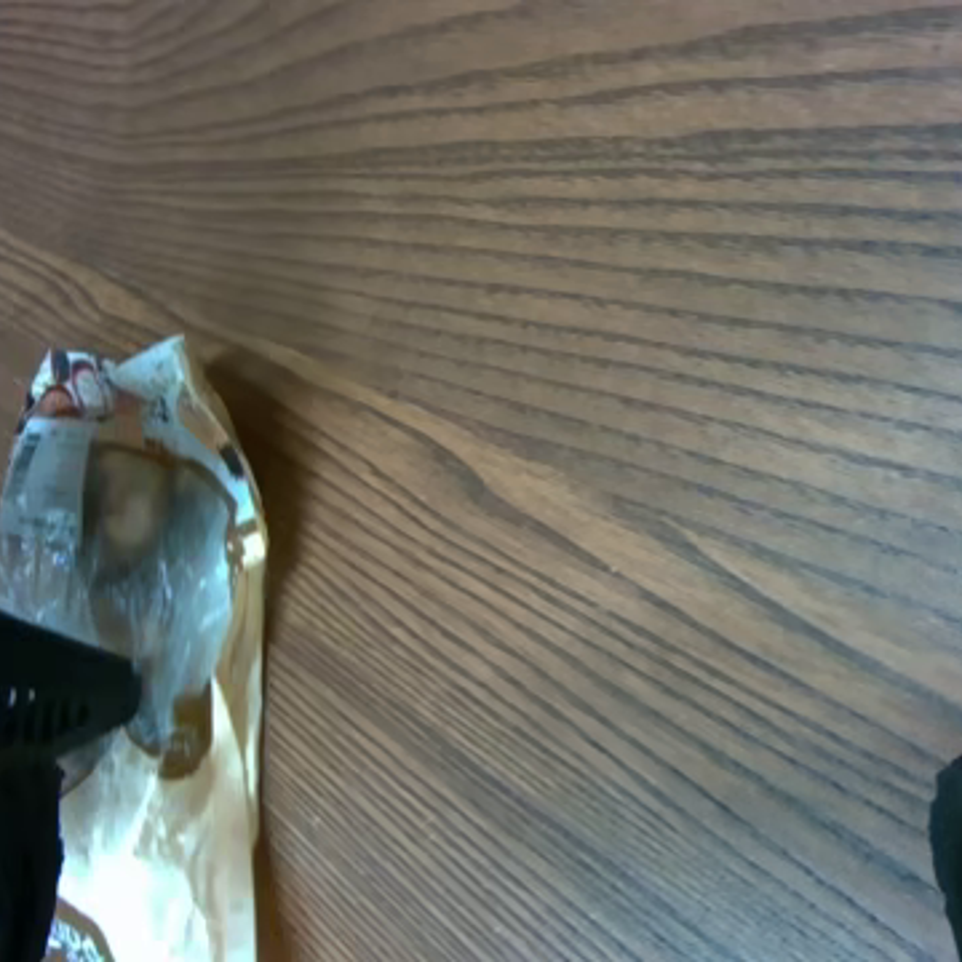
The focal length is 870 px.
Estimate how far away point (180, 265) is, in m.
0.293
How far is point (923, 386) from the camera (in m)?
0.152
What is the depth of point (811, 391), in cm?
16.4
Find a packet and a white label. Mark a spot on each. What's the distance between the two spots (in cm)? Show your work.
Packet: pixel (126, 565), depth: about 25.3 cm
White label: pixel (49, 463), depth: about 26.2 cm
Difference across the image: about 4.1 cm
Depth difference = 26.2 - 25.3 = 0.9 cm
Straight-line distance = sqrt(difference across the image^2 + depth difference^2) = sqrt(4.1^2 + 0.9^2) = 4.2 cm
